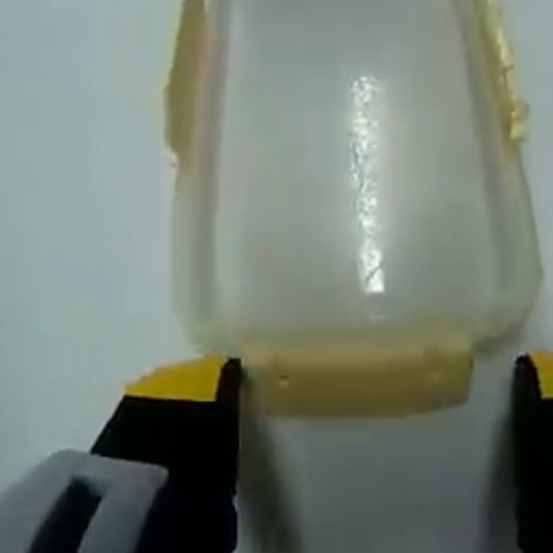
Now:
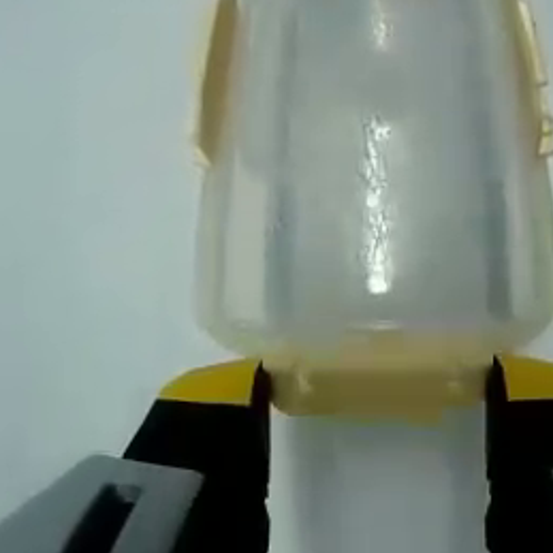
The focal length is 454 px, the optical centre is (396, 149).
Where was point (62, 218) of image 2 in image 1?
out of view
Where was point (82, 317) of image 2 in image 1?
out of view
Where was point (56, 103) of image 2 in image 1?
out of view
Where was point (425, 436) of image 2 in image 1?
out of view
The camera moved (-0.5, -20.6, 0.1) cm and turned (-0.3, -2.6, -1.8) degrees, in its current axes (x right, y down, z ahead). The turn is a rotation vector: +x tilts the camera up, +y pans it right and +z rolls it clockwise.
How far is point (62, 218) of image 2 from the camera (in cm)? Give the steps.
In image 1: out of view, so can't triangulate
Estimated depth: about 21.1 cm
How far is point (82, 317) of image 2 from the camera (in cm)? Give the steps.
In image 1: out of view, so can't triangulate
Estimated depth: about 19.0 cm
